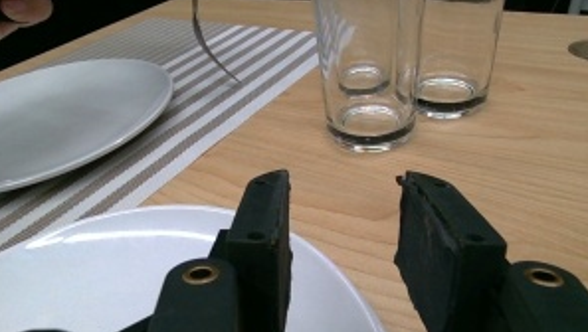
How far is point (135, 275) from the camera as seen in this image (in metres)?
0.20

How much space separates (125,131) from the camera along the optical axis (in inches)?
11.60

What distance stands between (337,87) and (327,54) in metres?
0.02

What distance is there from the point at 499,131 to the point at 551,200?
0.07 metres

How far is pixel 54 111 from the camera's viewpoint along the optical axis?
0.37m

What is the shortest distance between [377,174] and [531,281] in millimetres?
180

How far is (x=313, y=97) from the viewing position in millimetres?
335

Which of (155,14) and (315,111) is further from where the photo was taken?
(155,14)

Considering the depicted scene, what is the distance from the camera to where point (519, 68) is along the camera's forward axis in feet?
1.09

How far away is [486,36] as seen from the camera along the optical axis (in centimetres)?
25.8

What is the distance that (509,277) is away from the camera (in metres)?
0.07

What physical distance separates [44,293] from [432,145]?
0.22m

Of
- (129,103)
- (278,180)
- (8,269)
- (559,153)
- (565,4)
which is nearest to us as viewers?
(278,180)

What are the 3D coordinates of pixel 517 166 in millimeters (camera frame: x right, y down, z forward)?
(124, 1, 234)

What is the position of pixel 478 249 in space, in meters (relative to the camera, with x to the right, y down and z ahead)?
(0.031, 0.014, 0.071)

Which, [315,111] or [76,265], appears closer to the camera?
[76,265]

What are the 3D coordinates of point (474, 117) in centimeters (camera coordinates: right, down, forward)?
(11.9, -3.2, 28.2)

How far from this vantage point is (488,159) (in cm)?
24.5

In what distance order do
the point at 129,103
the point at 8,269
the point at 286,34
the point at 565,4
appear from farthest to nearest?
the point at 565,4 → the point at 286,34 → the point at 129,103 → the point at 8,269

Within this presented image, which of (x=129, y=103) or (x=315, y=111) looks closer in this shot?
(x=315, y=111)

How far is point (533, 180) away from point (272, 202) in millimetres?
189

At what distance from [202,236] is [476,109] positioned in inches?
7.82

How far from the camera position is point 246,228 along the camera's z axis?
0.257 ft
